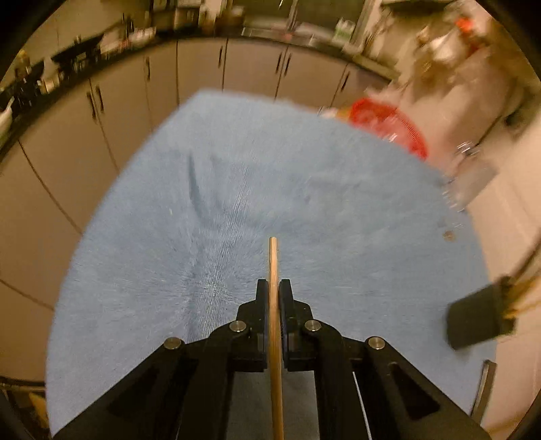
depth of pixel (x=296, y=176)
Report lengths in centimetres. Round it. 25 centimetres
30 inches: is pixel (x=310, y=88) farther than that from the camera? yep
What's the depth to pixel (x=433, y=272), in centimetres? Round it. 22 centimetres
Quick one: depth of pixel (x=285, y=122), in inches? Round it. 13 inches
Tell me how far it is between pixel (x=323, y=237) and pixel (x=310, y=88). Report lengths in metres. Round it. 1.25 metres
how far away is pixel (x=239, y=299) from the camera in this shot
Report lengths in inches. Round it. 6 inches
